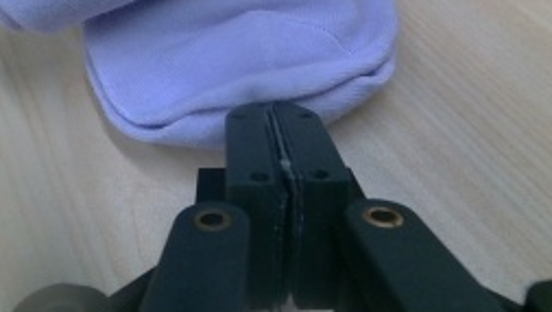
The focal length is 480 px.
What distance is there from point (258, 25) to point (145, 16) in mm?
30

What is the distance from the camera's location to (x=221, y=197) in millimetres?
75

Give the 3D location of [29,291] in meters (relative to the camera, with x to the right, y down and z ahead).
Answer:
(-0.054, 0.030, 0.101)

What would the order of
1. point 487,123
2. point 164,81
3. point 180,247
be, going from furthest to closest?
1. point 487,123
2. point 164,81
3. point 180,247

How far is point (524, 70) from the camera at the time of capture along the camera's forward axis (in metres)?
0.132

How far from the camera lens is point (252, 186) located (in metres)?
0.070

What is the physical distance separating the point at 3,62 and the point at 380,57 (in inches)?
3.93

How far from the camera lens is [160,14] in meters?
0.112

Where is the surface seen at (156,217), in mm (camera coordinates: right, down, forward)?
(-28, 14, 109)

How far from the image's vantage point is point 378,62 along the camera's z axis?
101 millimetres

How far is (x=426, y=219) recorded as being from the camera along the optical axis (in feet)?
0.373

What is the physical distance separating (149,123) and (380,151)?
2.25 inches

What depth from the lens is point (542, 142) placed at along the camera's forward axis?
0.124 metres

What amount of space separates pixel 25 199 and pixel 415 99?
10.1 cm

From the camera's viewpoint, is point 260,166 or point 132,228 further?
point 132,228

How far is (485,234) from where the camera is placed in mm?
113

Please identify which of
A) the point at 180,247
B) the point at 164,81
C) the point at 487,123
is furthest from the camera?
the point at 487,123

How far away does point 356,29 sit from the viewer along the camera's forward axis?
0.103 meters

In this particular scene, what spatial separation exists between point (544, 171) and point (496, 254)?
2.5 cm

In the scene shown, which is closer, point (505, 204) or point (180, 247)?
point (180, 247)

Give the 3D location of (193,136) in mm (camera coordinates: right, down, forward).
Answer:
(-17, -4, 94)

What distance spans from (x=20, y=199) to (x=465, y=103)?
0.113 meters

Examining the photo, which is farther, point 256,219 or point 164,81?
point 164,81
